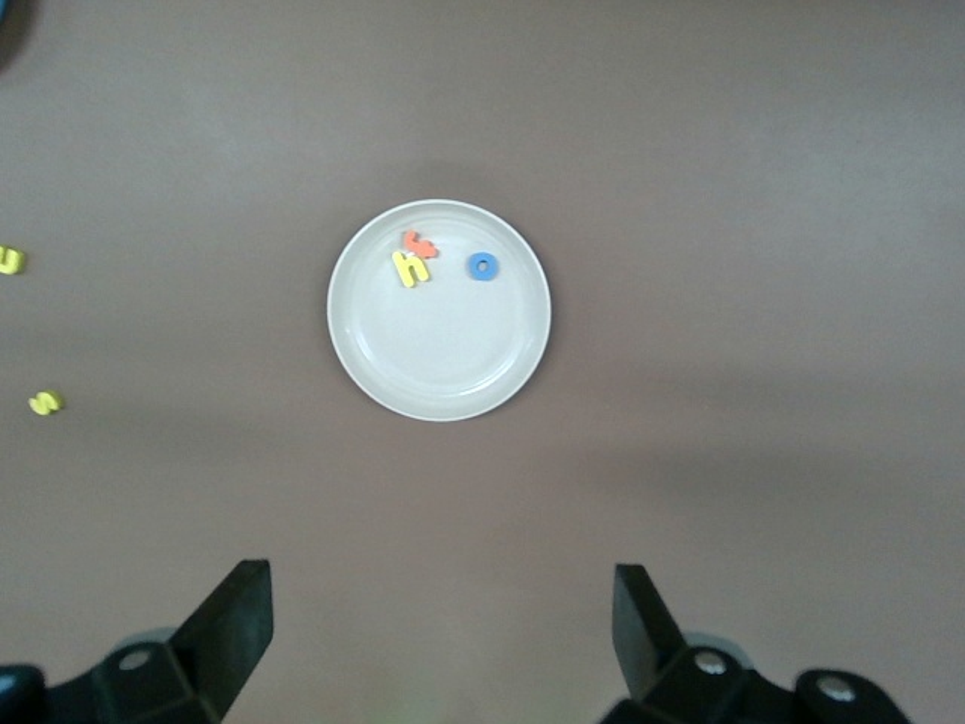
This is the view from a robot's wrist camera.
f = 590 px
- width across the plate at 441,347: 198 mm
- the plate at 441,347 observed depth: 547 mm
